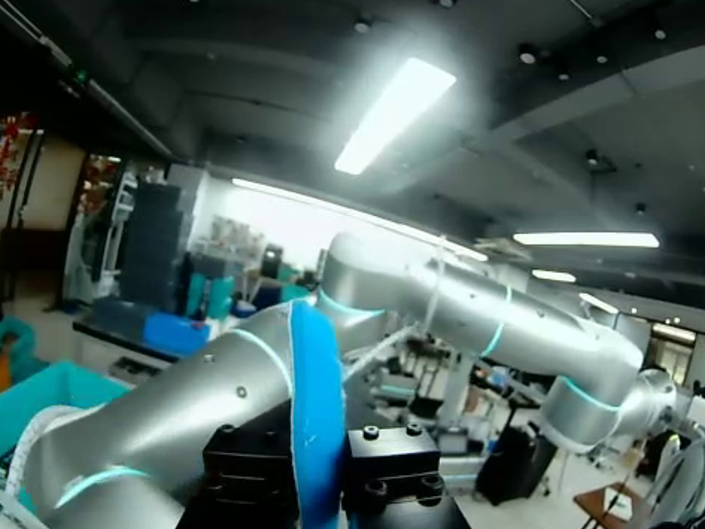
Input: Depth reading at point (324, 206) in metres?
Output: 5.08m
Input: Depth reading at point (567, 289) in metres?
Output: 5.41m
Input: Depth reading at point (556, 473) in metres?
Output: 2.10m
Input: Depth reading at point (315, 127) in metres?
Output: 3.40m
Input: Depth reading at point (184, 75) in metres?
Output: 2.63m
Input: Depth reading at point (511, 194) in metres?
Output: 3.66m
